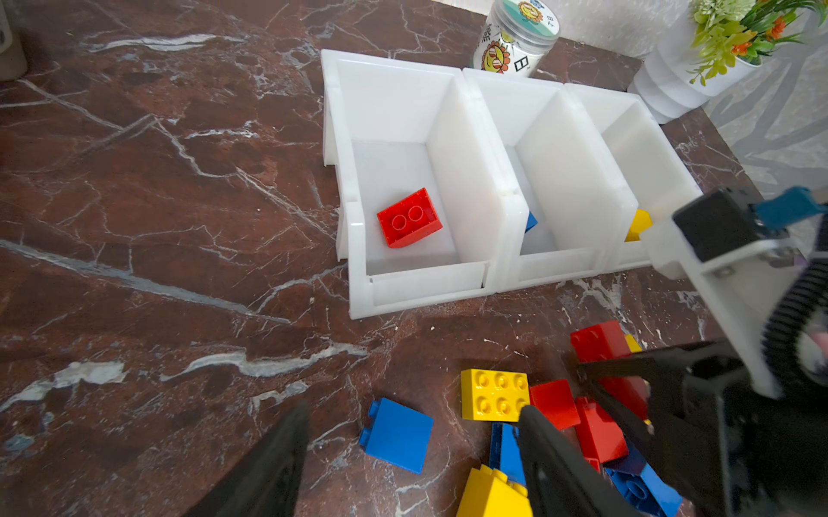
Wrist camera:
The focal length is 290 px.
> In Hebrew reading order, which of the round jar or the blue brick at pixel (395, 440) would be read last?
The blue brick.
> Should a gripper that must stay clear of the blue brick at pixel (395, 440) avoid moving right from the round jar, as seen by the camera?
No.
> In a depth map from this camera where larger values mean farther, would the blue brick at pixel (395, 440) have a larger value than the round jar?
No.
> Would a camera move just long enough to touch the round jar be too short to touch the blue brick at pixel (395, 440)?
No.
